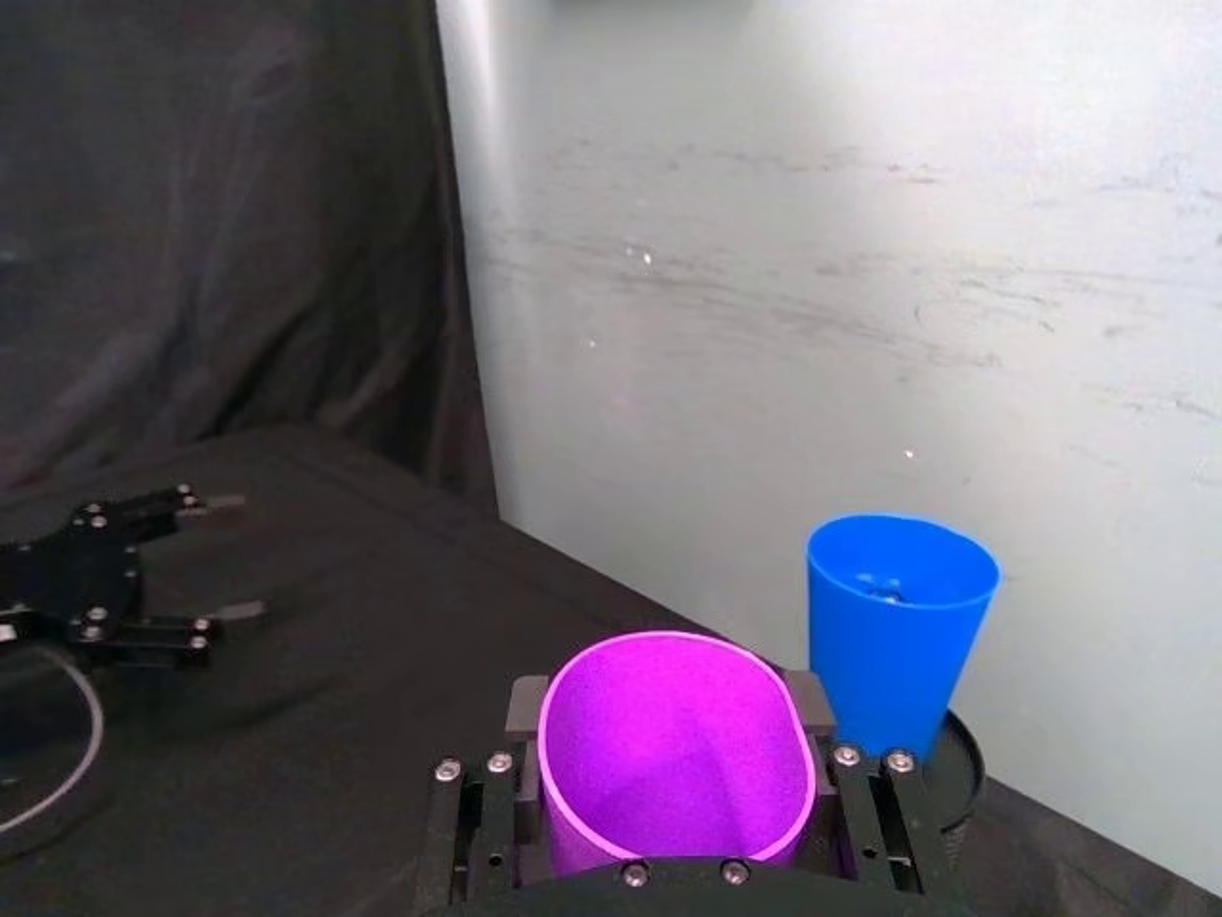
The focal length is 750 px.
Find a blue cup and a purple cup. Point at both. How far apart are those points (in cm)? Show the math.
Blue cup: at (898, 616), depth ≈ 23.3 cm
Purple cup: at (669, 751), depth ≈ 16.8 cm
Difference in the image plane ≈ 7.8 cm
Depth difference = 23.3 − 16.8 = 6.5 cm
Straight-line distance = √(difference in the image plane² + depth difference²) = √(7.8² + 6.5²) = 10.2 cm
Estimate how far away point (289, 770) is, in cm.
39.5
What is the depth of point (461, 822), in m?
0.130
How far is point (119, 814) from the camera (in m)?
0.367
